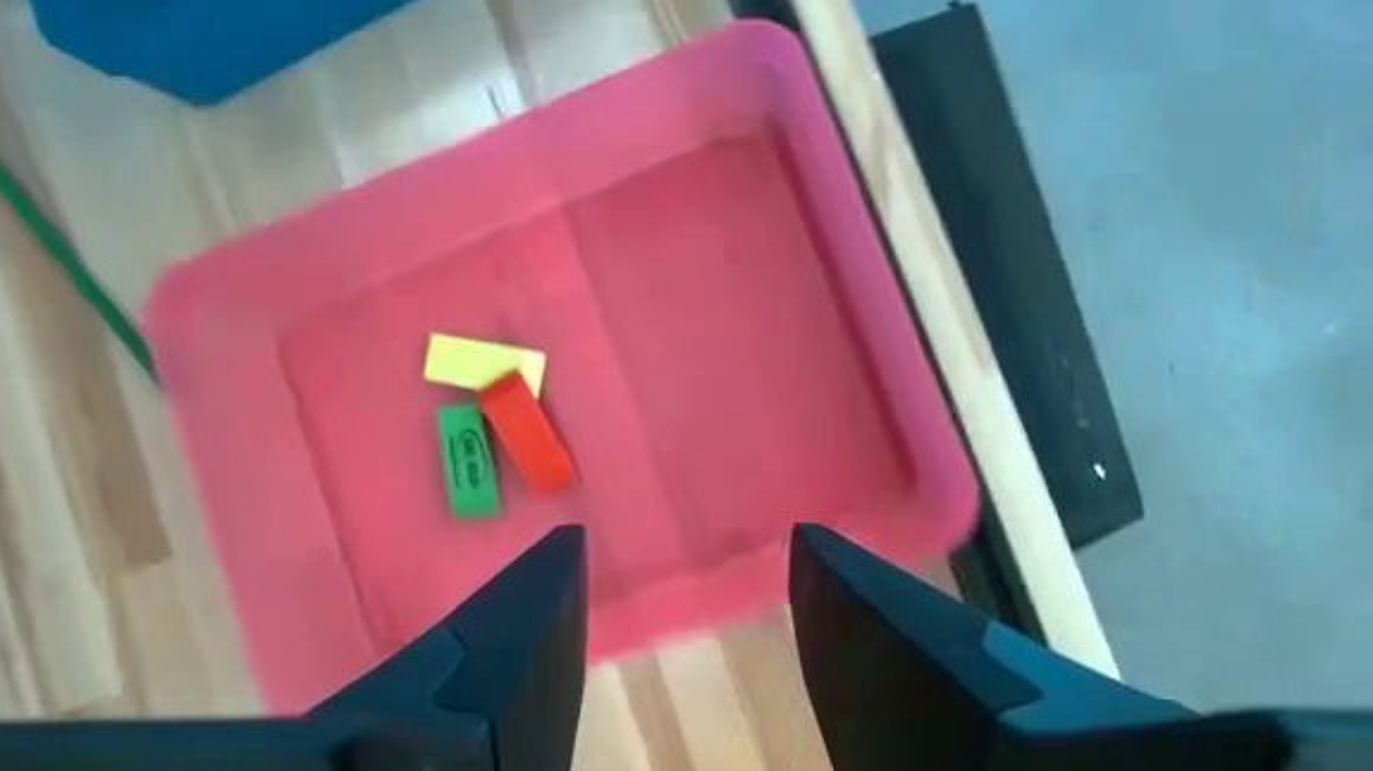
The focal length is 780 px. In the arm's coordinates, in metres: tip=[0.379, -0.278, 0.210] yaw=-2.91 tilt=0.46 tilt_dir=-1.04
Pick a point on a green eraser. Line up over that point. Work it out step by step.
Green eraser: at (462, 433)
Going straight down, the gripper lands at: (725, 513)
Gap right in the image ≈ -0.108 m
Gap up in the image ≈ 0.033 m
Image right, in the arm's axes = (cos(yaw), sin(yaw)) = (cos(-2.91), sin(-2.91)) = (-0.973, -0.230)
Image up, in the arm's axes = (-sin(yaw), cos(yaw)) = (0.230, -0.973)
Move = gap right × image right + gap up × image up = -0.108 × (-0.973, -0.230) + 0.033 × (0.230, -0.973) = (0.113, -0.007) m
Goal = tip + move = (0.379, -0.278) + (0.113, -0.007) = (0.492, -0.285) m
Distance to move = √(0.113² + (-0.007)²) = 0.113 m
Lined up to begin with (within 0.02 m)? 0.113 ≥ 0.02, so no
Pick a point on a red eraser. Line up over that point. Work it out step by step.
Red eraser: at (509, 406)
Going straight down, the gripper lands at: (725, 513)
Gap right in the image ≈ -0.087 m
Gap up in the image ≈ 0.042 m
Image right, in the arm's axes = (cos(yaw), sin(yaw)) = (cos(-2.91), sin(-2.91)) = (-0.973, -0.230)
Image up, in the arm's axes = (-sin(yaw), cos(yaw)) = (0.230, -0.973)
Move = gap right × image right + gap up × image up = -0.087 × (-0.973, -0.230) + 0.042 × (0.230, -0.973) = (0.094, -0.021) m
Goal = tip + move = (0.379, -0.278) + (0.094, -0.021) = (0.473, -0.299) m
Distance to move = √(0.094² + (-0.021)²) = 0.096 m
Lined up to begin with (within 0.02 m)? 0.096 ≥ 0.02, so no
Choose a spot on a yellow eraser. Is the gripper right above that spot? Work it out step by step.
Yellow eraser: at (469, 364)
Going straight down, the gripper lands at: (725, 513)
Gap right in the image ≈ -0.106 m
Gap up in the image ≈ 0.061 m
Image right, in the arm's axes = (cos(yaw), sin(yaw)) = (cos(-2.91), sin(-2.91)) = (-0.973, -0.230)
Image up, in the arm's axes = (-sin(yaw), cos(yaw)) = (0.230, -0.973)
Move = gap right × image right + gap up × image up = -0.106 × (-0.973, -0.230) + 0.061 × (0.230, -0.973) = (0.117, -0.035) m
Goal = tip + move = (0.379, -0.278) + (0.117, -0.035) = (0.496, -0.313) m
Distance to move = √(0.117² + (-0.035)²) = 0.122 m
Lined up (within 0.02 m)? 0.122 ≥ 0.02, so no
